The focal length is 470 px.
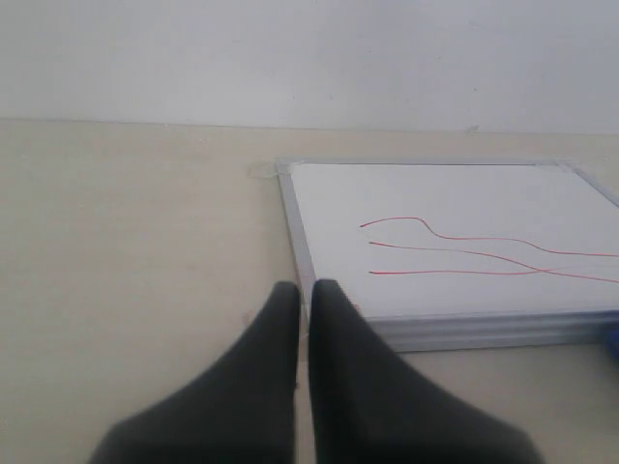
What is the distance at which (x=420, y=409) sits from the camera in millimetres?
63

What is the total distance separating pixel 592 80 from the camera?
0.699m

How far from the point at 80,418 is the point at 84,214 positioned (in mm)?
226

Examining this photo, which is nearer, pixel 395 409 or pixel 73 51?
pixel 395 409

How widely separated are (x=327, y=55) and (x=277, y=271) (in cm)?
35.1

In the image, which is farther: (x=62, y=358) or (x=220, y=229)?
(x=220, y=229)

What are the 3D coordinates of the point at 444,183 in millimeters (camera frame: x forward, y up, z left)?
(556, 32, -159)

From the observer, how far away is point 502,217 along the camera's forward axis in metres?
0.499

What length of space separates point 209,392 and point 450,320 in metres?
0.310

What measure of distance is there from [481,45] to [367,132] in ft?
0.625

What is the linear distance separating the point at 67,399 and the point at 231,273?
0.153 m

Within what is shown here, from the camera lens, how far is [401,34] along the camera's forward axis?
24.88 inches

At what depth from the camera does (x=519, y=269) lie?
42.8 centimetres

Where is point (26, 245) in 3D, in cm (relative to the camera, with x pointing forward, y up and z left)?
(42.4, -3.0, 24.8)

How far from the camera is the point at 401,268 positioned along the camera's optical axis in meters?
0.421

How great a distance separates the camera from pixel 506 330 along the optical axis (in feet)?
1.168

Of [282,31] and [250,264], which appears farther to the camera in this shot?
[282,31]

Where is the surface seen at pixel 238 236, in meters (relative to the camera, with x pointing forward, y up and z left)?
(0.456, -0.025, 0.066)

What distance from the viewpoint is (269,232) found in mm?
463

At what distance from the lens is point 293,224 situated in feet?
1.510

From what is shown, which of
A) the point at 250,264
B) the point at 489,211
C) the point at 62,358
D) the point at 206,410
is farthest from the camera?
the point at 489,211

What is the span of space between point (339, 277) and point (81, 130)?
1.480 ft

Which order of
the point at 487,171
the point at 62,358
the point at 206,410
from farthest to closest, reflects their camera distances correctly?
the point at 487,171 → the point at 62,358 → the point at 206,410
